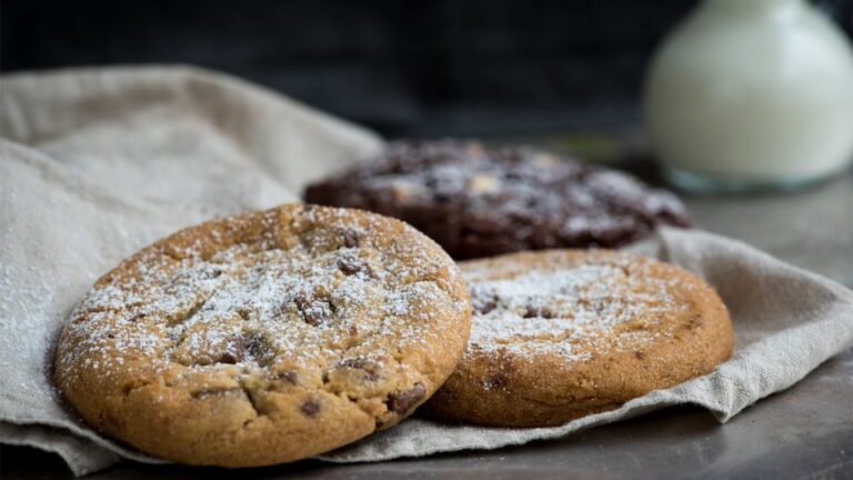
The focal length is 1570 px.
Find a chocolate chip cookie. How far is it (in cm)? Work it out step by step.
Position in the image: (266, 335)
Endpoints: (56, 375), (469, 301)
Apparent size = sqrt((469 - 56)**2 + (375 - 301)**2) = 420 px
Physical size ~ 7.6 cm
Distance from the camera = focal length * physical size / apparent size = 1570 * 7.6 / 420 = 28.4 cm
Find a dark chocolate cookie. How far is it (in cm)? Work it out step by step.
Position in the image: (501, 197)
Endpoints: (314, 183), (684, 213)
Apparent size = sqrt((684 - 314)**2 + (213 - 183)**2) = 371 px
Physical size ~ 9.7 cm
Distance from the camera = focal length * physical size / apparent size = 1570 * 9.7 / 371 = 41.0 cm
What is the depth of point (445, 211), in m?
0.394
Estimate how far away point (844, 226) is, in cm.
44.3
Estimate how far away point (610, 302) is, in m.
0.316
